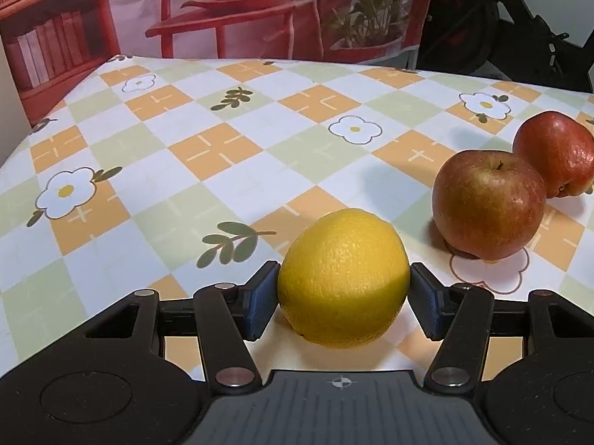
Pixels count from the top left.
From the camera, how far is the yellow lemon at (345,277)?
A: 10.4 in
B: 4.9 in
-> B
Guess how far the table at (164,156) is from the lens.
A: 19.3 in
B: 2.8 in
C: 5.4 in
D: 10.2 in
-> D
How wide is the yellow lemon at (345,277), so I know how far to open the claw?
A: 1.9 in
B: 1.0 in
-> A
